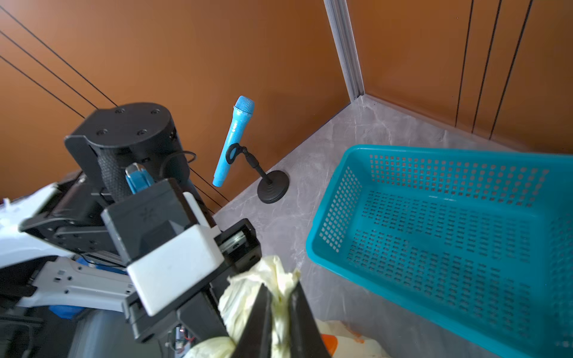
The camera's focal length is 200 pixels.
front-most of the spot at pixel [395, 209], the spot at pixel [88, 138]:
spot at pixel [88, 138]
front-most of the spot at pixel [516, 28], the spot at pixel [299, 146]:
spot at pixel [516, 28]
front-most of the spot at pixel [366, 123], the spot at pixel [406, 55]:
spot at pixel [406, 55]
distance from camera to the spot at pixel [486, 236] (cm):
35
distance from the spot at pixel [366, 123] to the spot at pixel [395, 209] (cm):
29
distance from the spot at pixel [88, 138] to the spot at pixel [486, 236] (cm):
55
Distance (the spot at pixel [299, 146], the spot at pixel [516, 28]) (cm):
52
